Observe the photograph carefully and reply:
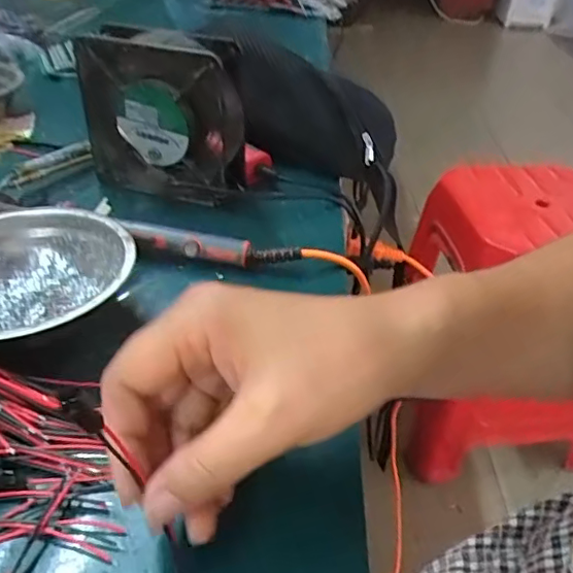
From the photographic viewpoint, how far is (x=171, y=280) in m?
0.407

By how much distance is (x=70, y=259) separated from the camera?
393mm

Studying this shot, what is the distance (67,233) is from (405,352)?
0.257 m

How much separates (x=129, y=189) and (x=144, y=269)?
0.383ft

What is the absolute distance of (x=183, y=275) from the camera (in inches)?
15.97

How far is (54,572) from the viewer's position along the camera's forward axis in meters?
0.243

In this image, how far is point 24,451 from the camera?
27.4cm

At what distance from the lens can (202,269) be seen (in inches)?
15.88

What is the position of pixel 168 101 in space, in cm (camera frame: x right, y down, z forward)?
(-8.6, -13.5, 43.6)

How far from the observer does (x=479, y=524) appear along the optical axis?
1.050 meters

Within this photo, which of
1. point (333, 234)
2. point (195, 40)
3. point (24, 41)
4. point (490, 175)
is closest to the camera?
point (195, 40)

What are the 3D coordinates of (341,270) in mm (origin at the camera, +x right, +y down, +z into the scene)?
(39, -11, 420)

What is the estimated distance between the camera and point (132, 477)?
0.216 metres

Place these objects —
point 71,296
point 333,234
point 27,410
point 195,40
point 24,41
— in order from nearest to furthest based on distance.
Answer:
1. point 27,410
2. point 71,296
3. point 195,40
4. point 333,234
5. point 24,41

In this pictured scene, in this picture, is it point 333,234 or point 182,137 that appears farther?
point 333,234

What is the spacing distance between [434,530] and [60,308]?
2.962ft

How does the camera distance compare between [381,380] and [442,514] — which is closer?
[381,380]

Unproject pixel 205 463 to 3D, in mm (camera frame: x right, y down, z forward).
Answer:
(-28, 62, 210)

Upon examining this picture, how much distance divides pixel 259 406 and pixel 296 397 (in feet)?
0.044

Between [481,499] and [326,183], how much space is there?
785mm

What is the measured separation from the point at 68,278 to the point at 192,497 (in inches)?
8.46

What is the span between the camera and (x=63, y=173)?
0.483 meters
